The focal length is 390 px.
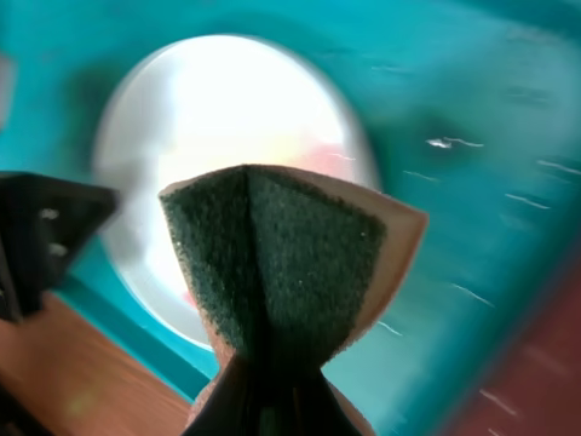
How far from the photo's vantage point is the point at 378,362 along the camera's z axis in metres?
0.23

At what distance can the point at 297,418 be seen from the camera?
71mm

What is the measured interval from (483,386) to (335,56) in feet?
0.61

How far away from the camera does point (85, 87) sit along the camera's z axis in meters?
0.27

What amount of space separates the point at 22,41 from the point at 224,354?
1.070ft

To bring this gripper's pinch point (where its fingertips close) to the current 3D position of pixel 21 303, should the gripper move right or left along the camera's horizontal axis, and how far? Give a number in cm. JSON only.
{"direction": "left", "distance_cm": 12.5}

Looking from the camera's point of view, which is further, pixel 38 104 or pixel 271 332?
pixel 38 104

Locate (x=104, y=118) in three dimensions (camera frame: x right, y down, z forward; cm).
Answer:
(-13.1, -7.0, 26.9)

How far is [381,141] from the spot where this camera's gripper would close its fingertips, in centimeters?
13.8

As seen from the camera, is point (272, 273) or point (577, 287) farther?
point (577, 287)

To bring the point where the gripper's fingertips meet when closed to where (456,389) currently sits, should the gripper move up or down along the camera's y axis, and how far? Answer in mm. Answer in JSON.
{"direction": "down", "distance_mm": 56}

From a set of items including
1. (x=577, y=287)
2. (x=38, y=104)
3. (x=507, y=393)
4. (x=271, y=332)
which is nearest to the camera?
(x=271, y=332)

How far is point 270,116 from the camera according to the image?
0.22 m

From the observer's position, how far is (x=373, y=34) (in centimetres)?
19.3

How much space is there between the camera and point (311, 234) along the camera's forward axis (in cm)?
7.9

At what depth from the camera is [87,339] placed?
0.33 meters

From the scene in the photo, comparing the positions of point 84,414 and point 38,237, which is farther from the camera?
point 84,414

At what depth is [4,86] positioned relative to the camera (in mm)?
187

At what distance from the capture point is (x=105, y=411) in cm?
33.7

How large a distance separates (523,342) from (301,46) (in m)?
0.18

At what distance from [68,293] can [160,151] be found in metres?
0.16

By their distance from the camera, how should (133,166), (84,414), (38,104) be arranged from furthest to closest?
(84,414), (38,104), (133,166)

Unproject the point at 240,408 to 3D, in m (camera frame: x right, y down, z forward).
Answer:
(-0.008, 0.031, 0.063)

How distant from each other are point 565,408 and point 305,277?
0.19m

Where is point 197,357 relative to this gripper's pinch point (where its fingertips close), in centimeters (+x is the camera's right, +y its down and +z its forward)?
(-6.3, 6.7, 18.8)

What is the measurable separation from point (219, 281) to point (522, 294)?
0.17 metres

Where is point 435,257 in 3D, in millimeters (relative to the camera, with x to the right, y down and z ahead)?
(73, 20, 201)
